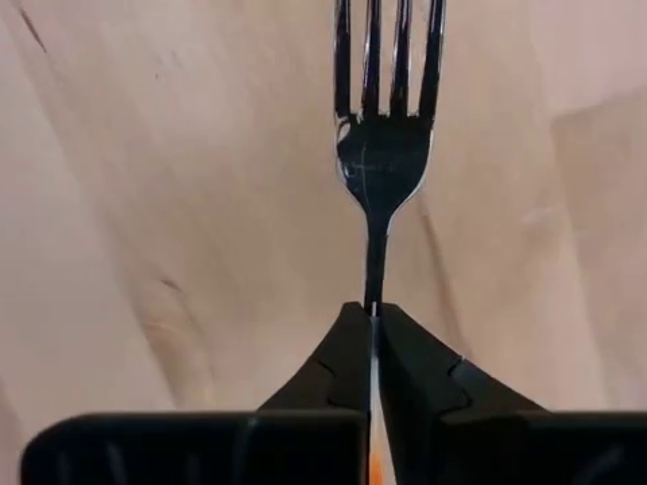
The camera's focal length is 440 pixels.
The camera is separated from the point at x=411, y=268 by 135mm.
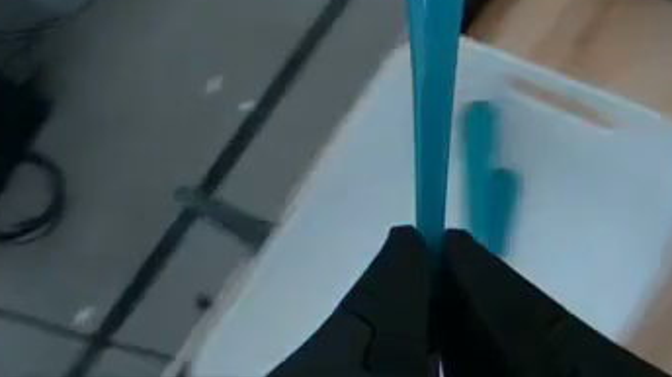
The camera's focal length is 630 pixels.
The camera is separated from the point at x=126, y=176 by 1873mm.
